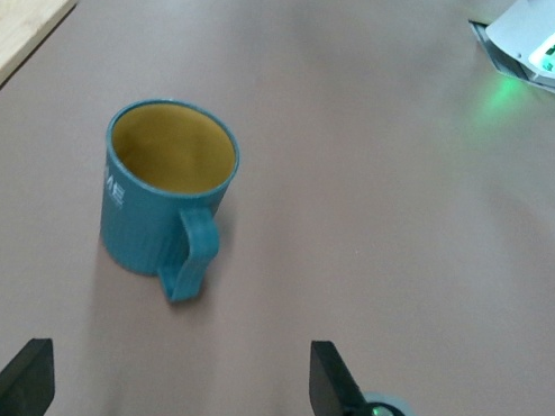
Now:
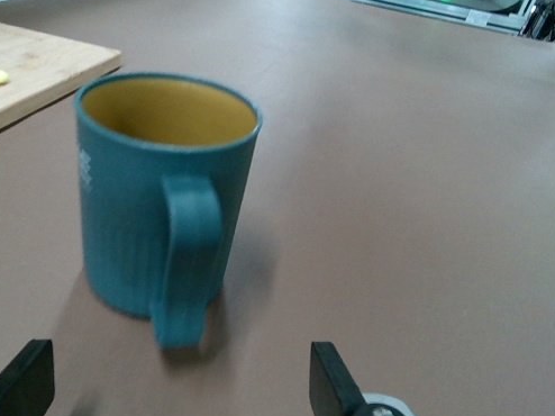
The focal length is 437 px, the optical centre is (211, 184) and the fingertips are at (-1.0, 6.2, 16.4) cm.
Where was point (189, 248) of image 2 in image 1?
[200, 257]
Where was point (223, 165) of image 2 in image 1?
[215, 197]
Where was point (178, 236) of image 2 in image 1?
[194, 253]
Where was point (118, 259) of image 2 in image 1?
[138, 247]
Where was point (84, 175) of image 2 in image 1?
[118, 198]
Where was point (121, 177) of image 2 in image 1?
[148, 206]
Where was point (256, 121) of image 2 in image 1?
[234, 155]
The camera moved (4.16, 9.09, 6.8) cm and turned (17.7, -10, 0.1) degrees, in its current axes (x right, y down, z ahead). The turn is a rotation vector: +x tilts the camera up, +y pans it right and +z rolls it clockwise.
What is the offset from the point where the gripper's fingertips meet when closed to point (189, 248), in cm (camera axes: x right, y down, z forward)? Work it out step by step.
In image 1: (200, 257)
Lens distortion: small
Corrected for the turn = (200, 257) rotated by (-17.7, 10, -0.1) degrees = (281, 411)
Shift in y = 411 - 248 = 163 px
Pixels from centre = 411 - 184 = 227 px
Depth = (focal length * move down - pixels from centre * move ahead) / shift = (437 * 9.09 - 227 * 6.8) / 163 = (3972.33 - 1543.6) / 163 = 2428.73 / 163 = 14.9 cm
Right of the camera = (x - centre x) * depth / focal length = (189 - 211) * 14.9 / 437 = -0.8 cm
Down from the camera = (y - centre y) * depth / focal length = (248 - 184) * 14.9 / 437 = 2.2 cm
From the fingertips = (right, down, depth) - fingertips = (-0.8, 2.2, 14.9) - (-1.0, 6.2, 16.4) = (0.2, -4.0, -1.5) cm
If I closed now, would that point be between the fingertips? no
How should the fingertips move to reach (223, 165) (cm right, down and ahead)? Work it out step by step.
In image 1: (215, 197)
Lens distortion: small
Corrected for the turn = (215, 197) rotated by (-17.7, 10, -0.1) degrees = (296, 340)
Shift in y = 340 - 165 = 175 px
Pixels from centre = 340 - 184 = 156 px
Depth = (focal length * move down - pixels from centre * move ahead) / shift = (437 * 9.09 - 156 * 6.8) / 175 = (3972.33 - 1060.8) / 175 = 2911.53 / 175 = 16.6 cm
Right of the camera = (x - centre x) * depth / focal length = (223 - 211) * 16.6 / 437 = 0.5 cm
Down from the camera = (y - centre y) * depth / focal length = (165 - 184) * 16.6 / 437 = -0.7 cm
From the fingertips = (right, down, depth) - fingertips = (0.5, -0.7, 16.6) - (-1.0, 6.2, 16.4) = (1.5, -6.9, 0.2) cm
If I closed now, would that point be between the fingertips? no
